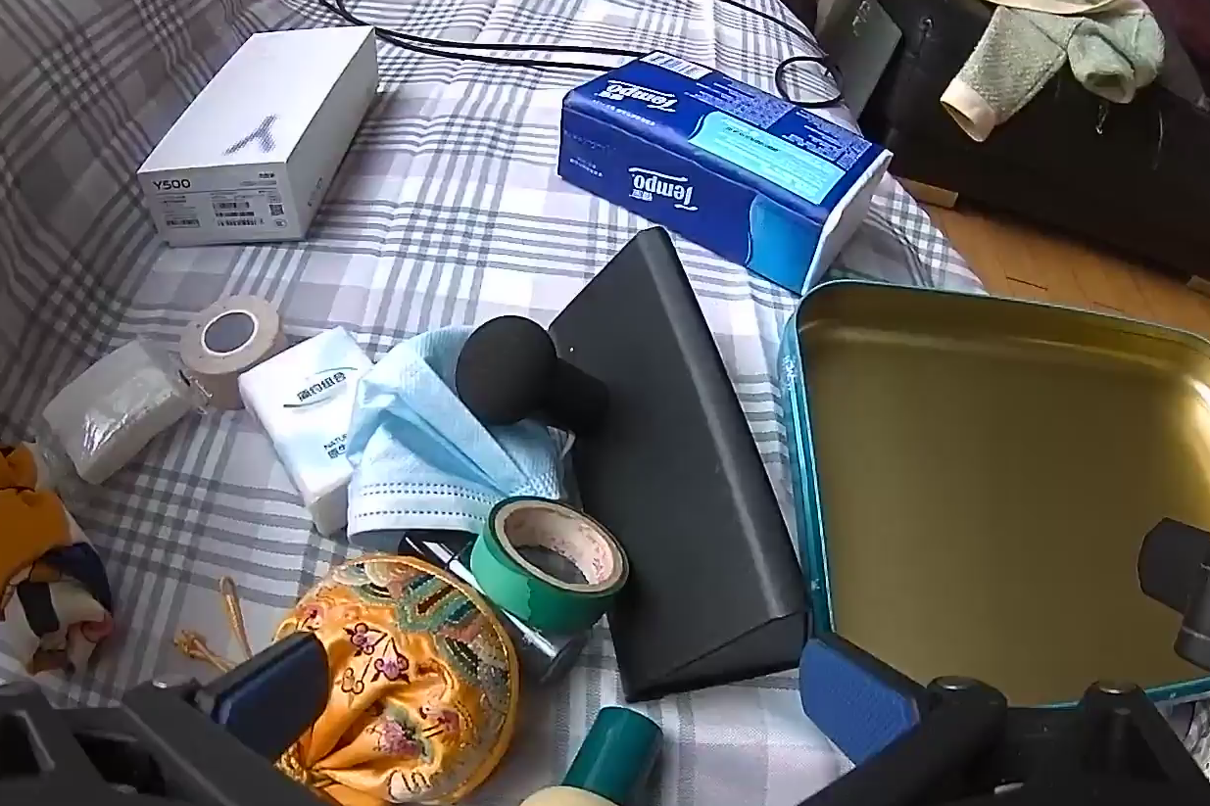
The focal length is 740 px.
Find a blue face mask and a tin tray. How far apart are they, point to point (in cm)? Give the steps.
Blue face mask: at (428, 466), depth ≈ 24.2 cm
Tin tray: at (989, 457), depth ≈ 29.8 cm
Offset across the image ≈ 23.9 cm
Depth offset = 29.8 - 24.2 = 5.6 cm
Distance = √(offset across the image² + depth offset²) = √(23.9² + 5.6²) = 24.5 cm
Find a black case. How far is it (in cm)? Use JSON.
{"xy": [710, 608], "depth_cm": 21.0}
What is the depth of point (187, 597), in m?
0.247
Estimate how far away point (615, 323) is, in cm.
27.7
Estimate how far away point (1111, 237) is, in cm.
104.3
